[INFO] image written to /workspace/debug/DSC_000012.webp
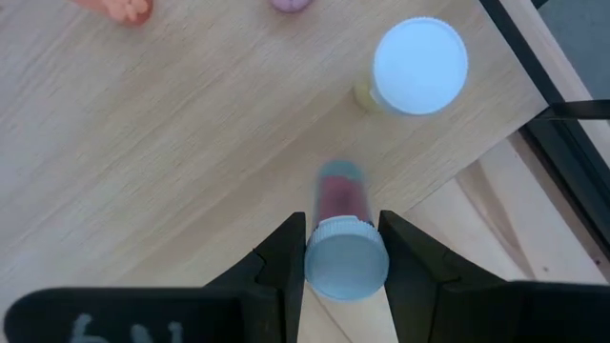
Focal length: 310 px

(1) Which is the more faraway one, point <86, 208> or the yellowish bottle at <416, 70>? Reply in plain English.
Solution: It would be point <86, 208>.
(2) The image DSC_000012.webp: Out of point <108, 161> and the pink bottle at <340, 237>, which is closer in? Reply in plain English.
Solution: The pink bottle at <340, 237> is the nearer one.
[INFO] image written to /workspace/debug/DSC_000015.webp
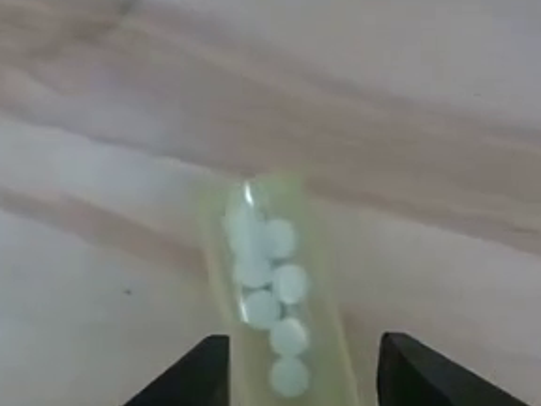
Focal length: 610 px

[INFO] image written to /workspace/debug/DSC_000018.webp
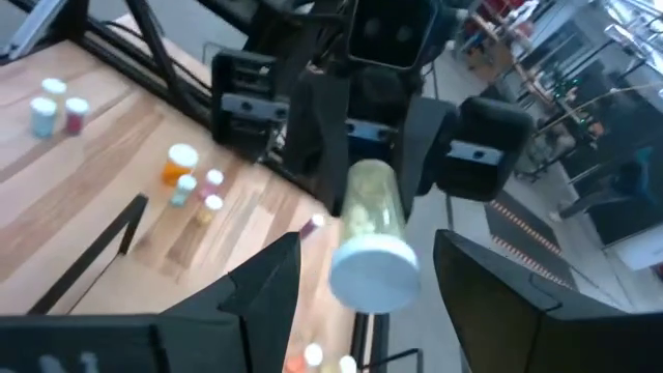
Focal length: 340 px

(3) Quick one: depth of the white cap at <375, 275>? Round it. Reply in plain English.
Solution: Approximately 10 cm.
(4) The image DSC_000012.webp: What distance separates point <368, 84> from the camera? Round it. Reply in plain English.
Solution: Close to 14 cm.
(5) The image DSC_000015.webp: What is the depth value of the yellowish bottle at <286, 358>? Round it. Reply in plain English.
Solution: That's 13 cm.
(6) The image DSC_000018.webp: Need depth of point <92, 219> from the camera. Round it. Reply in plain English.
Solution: About 48 cm.
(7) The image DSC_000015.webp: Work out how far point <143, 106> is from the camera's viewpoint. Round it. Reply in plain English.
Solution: Maybe 13 cm.
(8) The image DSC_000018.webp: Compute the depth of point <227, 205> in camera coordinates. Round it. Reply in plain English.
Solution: It's roughly 63 cm from the lens.
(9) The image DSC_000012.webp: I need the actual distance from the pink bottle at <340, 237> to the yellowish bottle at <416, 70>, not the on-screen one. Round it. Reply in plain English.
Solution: ~5 cm
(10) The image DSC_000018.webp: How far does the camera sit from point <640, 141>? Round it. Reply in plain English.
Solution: That's 434 cm.
